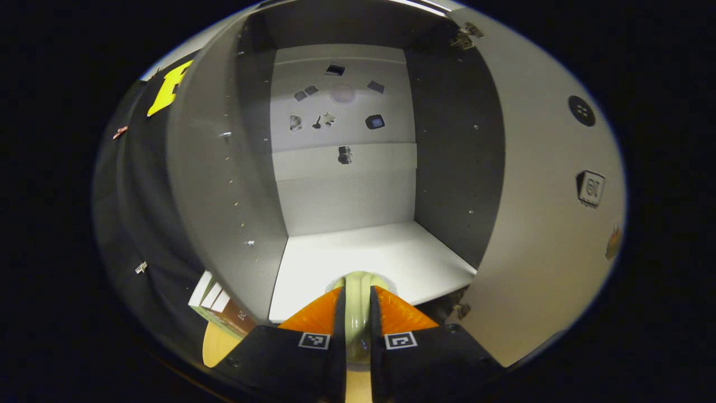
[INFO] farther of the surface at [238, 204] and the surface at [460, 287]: The surface at [460, 287].
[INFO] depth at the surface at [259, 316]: 168 mm.
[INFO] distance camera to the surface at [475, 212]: 259 mm.
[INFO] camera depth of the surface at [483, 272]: 214 mm.
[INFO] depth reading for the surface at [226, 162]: 168 mm.
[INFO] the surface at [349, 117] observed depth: 387 mm.
